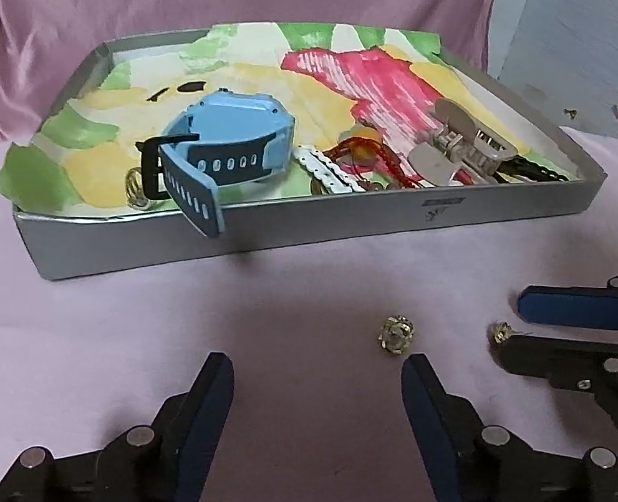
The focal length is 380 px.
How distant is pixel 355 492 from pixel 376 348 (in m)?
0.055

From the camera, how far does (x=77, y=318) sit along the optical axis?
13.0 cm

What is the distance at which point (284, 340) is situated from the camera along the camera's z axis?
0.453ft

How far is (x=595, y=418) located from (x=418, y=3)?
106.1 cm

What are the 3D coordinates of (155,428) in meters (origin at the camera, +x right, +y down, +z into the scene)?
(-0.037, 0.042, 0.079)

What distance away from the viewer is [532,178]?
0.232 meters

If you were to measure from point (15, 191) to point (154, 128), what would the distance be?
0.396 feet

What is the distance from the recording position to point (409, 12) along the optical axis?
87.0 cm

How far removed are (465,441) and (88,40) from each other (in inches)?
36.43

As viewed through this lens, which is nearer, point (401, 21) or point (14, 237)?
point (14, 237)

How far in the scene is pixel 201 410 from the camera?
0.282 ft

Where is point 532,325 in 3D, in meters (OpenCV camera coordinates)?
(0.106, 0.034, 0.157)

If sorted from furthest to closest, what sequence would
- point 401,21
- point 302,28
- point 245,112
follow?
point 401,21 → point 302,28 → point 245,112

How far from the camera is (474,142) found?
200 millimetres

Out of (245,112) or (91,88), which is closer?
(245,112)

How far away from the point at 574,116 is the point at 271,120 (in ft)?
4.101

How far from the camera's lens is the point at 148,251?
0.144 meters

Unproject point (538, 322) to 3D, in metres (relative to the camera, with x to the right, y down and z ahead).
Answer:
(0.106, 0.032, 0.153)

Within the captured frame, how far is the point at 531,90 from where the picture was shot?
1.123 metres

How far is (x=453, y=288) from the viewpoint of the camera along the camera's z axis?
166mm

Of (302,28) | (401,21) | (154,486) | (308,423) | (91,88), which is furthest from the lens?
(401,21)

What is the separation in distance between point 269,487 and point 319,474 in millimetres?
16
